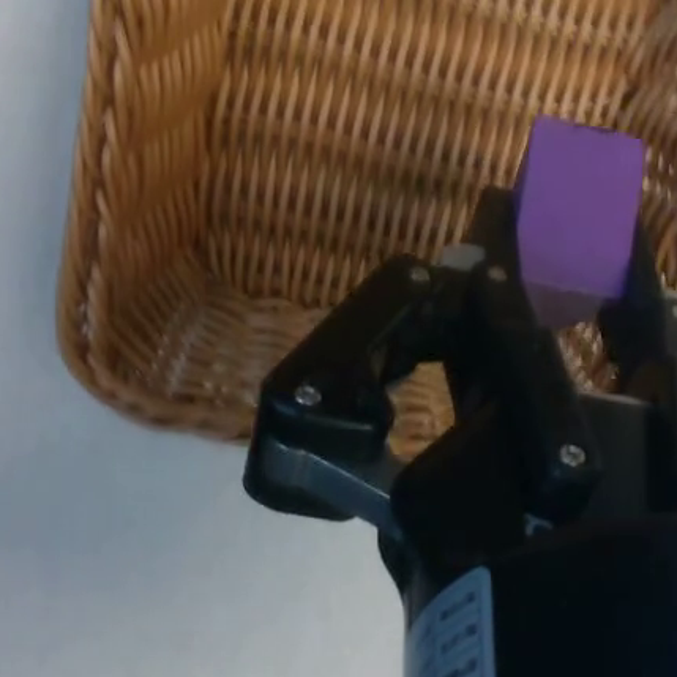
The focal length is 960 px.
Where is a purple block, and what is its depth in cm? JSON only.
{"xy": [581, 221], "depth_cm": 21.4}
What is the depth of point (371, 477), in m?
0.153
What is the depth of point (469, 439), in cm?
15.0
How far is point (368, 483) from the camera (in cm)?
15.2
